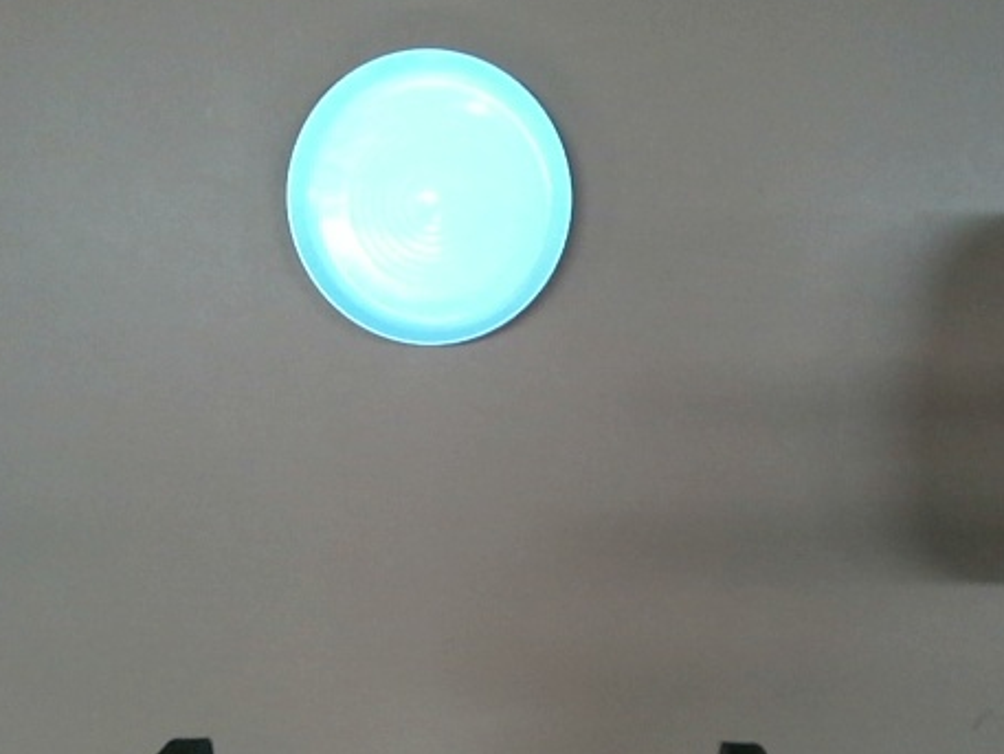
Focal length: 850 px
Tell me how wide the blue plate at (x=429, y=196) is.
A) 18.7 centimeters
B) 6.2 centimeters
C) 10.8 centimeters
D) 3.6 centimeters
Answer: A) 18.7 centimeters
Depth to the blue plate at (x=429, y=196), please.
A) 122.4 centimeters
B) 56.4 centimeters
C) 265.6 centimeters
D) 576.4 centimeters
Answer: B) 56.4 centimeters
